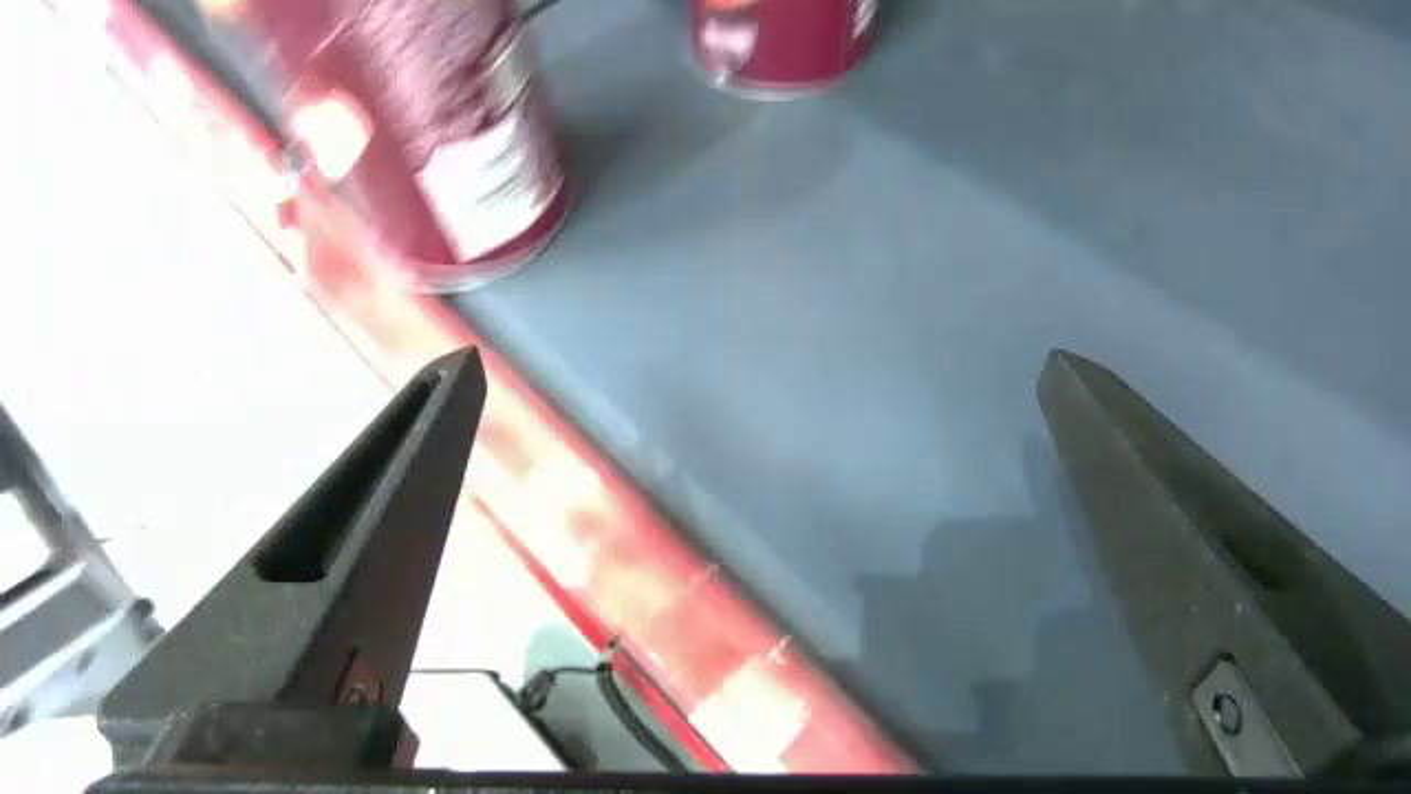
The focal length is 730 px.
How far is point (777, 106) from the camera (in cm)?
24.9
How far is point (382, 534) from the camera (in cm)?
8.6
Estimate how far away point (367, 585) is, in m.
0.08
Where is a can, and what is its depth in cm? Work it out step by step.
Pixel: (777, 47)
Edges: (693, 49), (867, 49)
Span in the image = 867 − 693 = 174 px
Real span ≈ 6.1 cm
Distance from the camera = focal length × real span ÷ span in the image = 730 × 6.1 ÷ 174 = 25.6 cm
